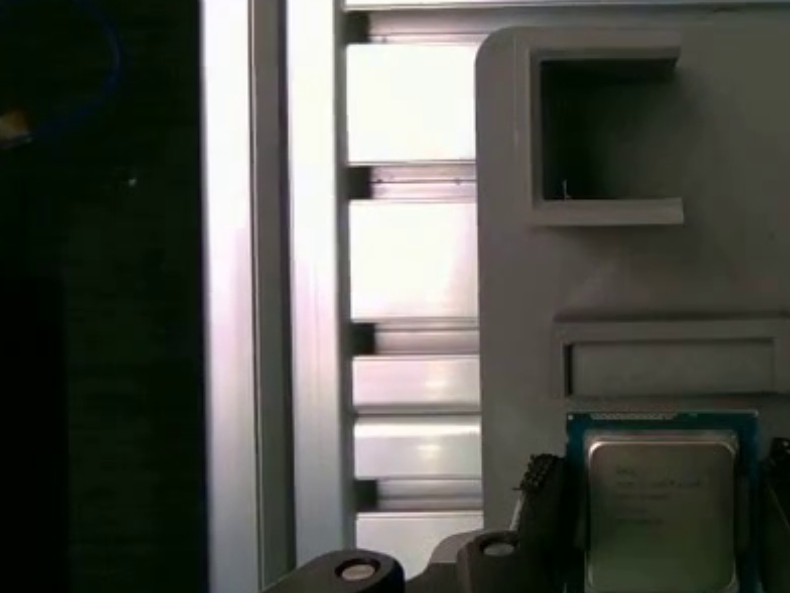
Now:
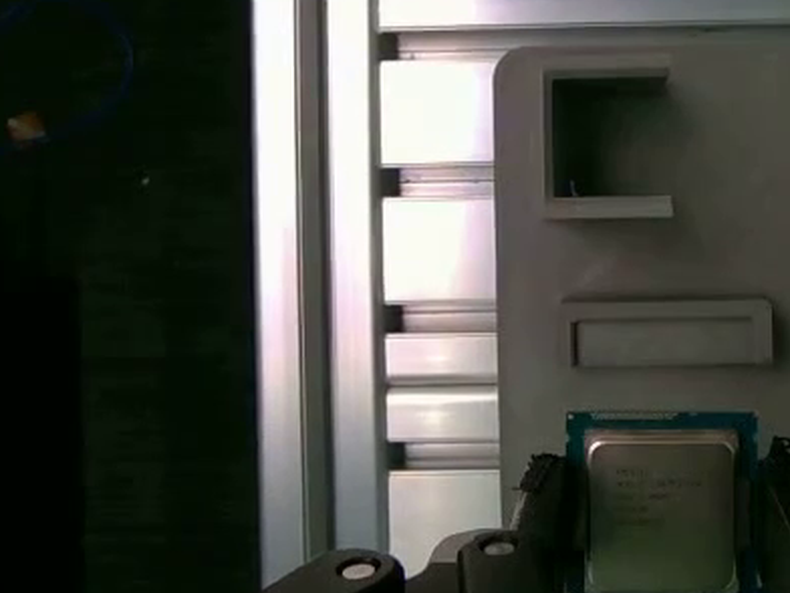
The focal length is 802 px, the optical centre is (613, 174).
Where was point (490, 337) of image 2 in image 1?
[472, 360]
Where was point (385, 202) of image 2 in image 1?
[353, 205]
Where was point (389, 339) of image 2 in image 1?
[357, 362]
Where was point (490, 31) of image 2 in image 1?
[472, 10]
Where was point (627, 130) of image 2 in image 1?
[629, 122]
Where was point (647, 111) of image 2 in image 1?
[653, 101]
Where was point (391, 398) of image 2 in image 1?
[360, 429]
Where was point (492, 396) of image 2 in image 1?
[474, 427]
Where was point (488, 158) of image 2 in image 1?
[471, 155]
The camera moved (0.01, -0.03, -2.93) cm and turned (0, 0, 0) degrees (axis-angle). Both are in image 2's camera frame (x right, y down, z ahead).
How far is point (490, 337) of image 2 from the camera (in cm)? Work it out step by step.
In image 1: (472, 360)
Lens distortion: small
Corrected for the turn = (472, 360) rotated by (0, 0, 0) degrees = (472, 360)
Disparity in y = 360 - 337 = 23 px
Pixels from centre = 360 - 174 = 186 px
Depth = (focal length * move down - pixels from centre * move ahead) / disparity = (802 * (-0.03) - 186 * (-2.93)) / 23 = (-24.06 - (-544.98)) / 23 = 520.92 / 23 = 22.6 cm
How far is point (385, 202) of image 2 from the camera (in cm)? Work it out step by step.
In image 1: (353, 205)
Lens distortion: small
Corrected for the turn = (353, 205) rotated by (0, 0, 0) degrees = (353, 205)
Disparity in x = 353 - 385 = -32 px
Pixels from centre = 353 - 613 = -260 px
Depth = (focal length * move right - pixels from centre * move ahead) / disparity = (802 * 0.01 - (-260) * (-2.93)) / (-32) = (8.02 - 761.8) / (-32) = -753.78 / (-32) = 23.6 cm
